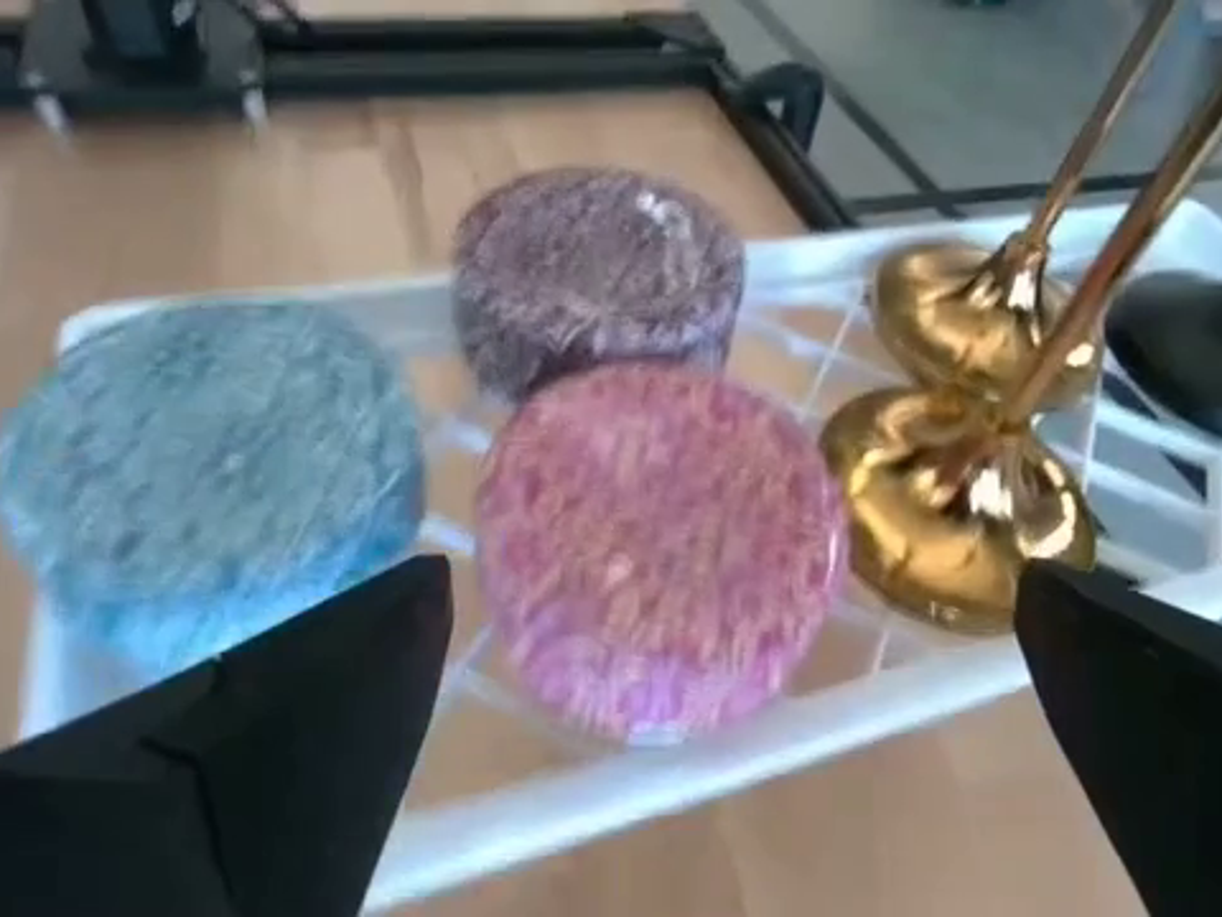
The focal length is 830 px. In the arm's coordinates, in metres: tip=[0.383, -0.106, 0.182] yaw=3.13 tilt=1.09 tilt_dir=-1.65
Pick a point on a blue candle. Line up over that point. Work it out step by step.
Blue candle: pixel (207, 485)
Going straight down, the gripper lands at: (726, 648)
Gap right in the picture ≈ -0.077 m
Gap up in the picture ≈ 0.017 m
Picture right, in the arm's axes = (cos(yaw), sin(yaw)) = (cos(3.13), sin(3.13)) = (-1.000, 0.012)
Picture up, in the arm's axes = (-sin(yaw), cos(yaw)) = (-0.012, -1.000)
Move = gap right × picture right + gap up × picture up = -0.077 × (-1.000, 0.012) + 0.017 × (-0.012, -1.000) = (0.077, -0.018) m
Target = tip + move = (0.383, -0.106) + (0.077, -0.018) = (0.460, -0.124) m
Distance to move = √(0.077² + (-0.018)²) = 0.079 m
Already lined up (within 0.02 m)? 0.079 ≥ 0.02, so no
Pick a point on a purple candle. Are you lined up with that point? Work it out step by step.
Purple candle: pixel (599, 266)
Going straight down, the gripper lands at: (726, 648)
Gap right in the picture ≈ -0.023 m
Gap up in the picture ≈ 0.078 m
Picture right, in the arm's axes = (cos(yaw), sin(yaw)) = (cos(3.13), sin(3.13)) = (-1.000, 0.012)
Picture up, in the arm's axes = (-sin(yaw), cos(yaw)) = (-0.012, -1.000)
Move = gap right × picture right + gap up × picture up = -0.023 × (-1.000, 0.012) + 0.078 × (-0.012, -1.000) = (0.022, -0.078) m
Target = tip + move = (0.383, -0.106) + (0.022, -0.078) = (0.405, -0.184) m
Distance to move = √(0.022² + (-0.078)²) = 0.081 m
Lined up (within 0.02 m)? 0.081 ≥ 0.02, so no
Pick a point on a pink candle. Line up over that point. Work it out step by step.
Pink candle: pixel (658, 538)
Going straight down, the gripper lands at: (726, 648)
Gap right in the picture ≈ -0.010 m
Gap up in the picture ≈ 0.016 m
Picture right, in the arm's axes = (cos(yaw), sin(yaw)) = (cos(3.13), sin(3.13)) = (-1.000, 0.012)
Picture up, in the arm's axes = (-sin(yaw), cos(yaw)) = (-0.012, -1.000)
Move = gap right × picture right + gap up × picture up = -0.010 × (-1.000, 0.012) + 0.016 × (-0.012, -1.000) = (0.010, -0.016) m
Target = tip + move = (0.383, -0.106) + (0.010, -0.016) = (0.393, -0.122) m
Distance to move = √(0.010² + (-0.016)²) = 0.019 m
Already lined up (within 0.02 m)? 0.019 < 0.02, so yes
